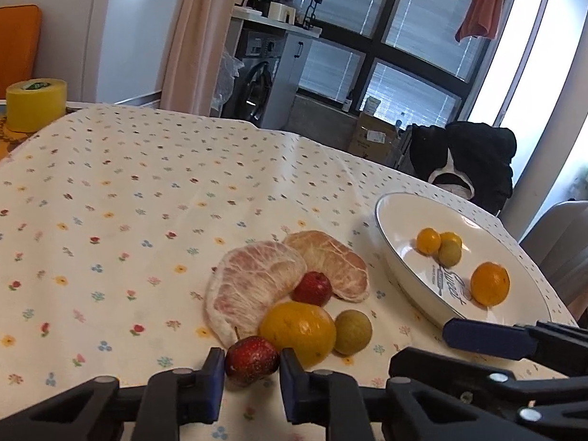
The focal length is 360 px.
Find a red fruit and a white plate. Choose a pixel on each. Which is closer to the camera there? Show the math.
Red fruit: at (314, 288), depth ~ 22.6 cm
White plate: at (399, 215), depth ~ 32.7 cm
Depths: 22.6 < 32.7
Closer: red fruit
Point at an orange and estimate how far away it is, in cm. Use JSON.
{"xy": [489, 283], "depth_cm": 27.1}
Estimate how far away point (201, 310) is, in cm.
20.6
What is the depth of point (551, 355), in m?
0.131
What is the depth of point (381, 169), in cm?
50.6
